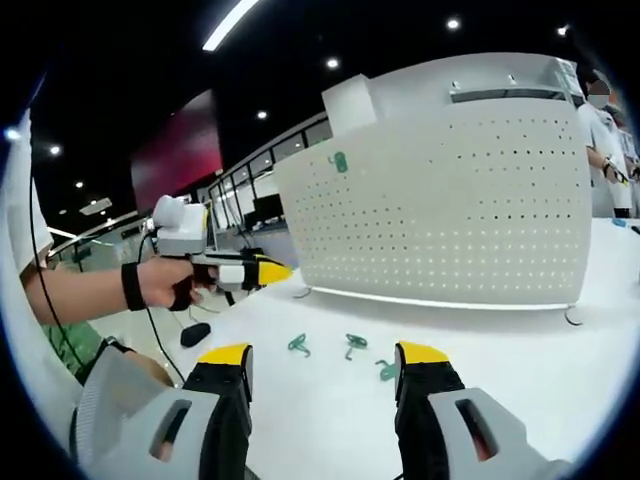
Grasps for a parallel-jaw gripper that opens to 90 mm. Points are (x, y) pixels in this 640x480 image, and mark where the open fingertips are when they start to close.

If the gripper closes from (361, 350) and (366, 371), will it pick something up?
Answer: No

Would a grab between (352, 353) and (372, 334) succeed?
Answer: Yes

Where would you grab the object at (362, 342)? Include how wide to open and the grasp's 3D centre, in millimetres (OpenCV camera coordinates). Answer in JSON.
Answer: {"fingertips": [[343, 340], [371, 345]], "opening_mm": 54, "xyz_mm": [59, 167, 342]}

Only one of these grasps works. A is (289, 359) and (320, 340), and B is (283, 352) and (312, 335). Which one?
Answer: B

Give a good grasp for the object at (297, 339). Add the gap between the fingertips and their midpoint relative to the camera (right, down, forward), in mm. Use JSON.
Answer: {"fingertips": [[280, 355], [314, 333]], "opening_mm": 84, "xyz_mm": [-49, 186, 375]}

